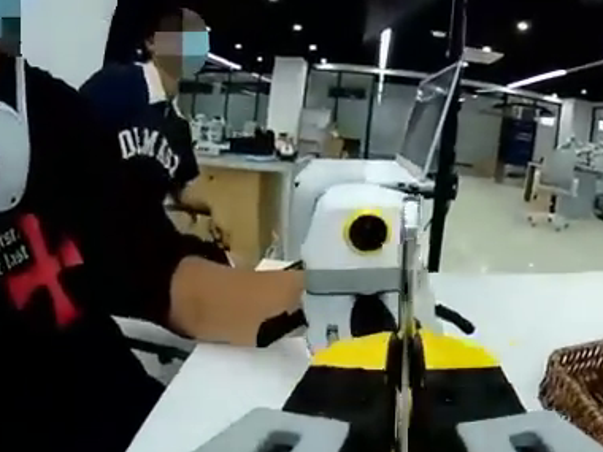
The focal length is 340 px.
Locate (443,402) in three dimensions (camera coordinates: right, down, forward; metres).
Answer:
(0.031, 0.044, 0.069)

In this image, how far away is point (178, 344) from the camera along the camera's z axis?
47.1 cm

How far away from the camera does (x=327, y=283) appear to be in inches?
8.21

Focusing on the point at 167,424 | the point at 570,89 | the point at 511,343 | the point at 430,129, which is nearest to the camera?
the point at 167,424

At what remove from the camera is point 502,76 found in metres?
4.020

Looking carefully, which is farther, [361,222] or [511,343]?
[511,343]

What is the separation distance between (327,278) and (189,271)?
23.8cm

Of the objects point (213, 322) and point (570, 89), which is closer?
point (213, 322)

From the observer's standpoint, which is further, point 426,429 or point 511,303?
point 511,303

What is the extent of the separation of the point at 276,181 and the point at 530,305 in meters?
1.873

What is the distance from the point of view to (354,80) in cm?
466.2

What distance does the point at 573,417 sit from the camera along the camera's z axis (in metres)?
0.182

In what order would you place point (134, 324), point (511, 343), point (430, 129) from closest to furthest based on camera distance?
point (511, 343), point (134, 324), point (430, 129)

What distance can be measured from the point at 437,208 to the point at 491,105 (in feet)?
14.787

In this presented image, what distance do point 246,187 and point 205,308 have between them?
1.723m

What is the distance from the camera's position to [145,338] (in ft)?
1.599

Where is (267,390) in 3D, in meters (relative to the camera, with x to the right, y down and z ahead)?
(-0.044, 0.164, 0.311)

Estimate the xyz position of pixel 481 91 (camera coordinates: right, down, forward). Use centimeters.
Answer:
(259.2, -199.5, 415.2)

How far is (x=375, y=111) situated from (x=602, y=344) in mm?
4803

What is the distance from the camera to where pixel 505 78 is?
4.002m

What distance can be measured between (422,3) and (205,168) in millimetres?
1771

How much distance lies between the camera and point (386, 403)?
7.5 cm

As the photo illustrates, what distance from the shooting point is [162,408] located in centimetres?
26.9
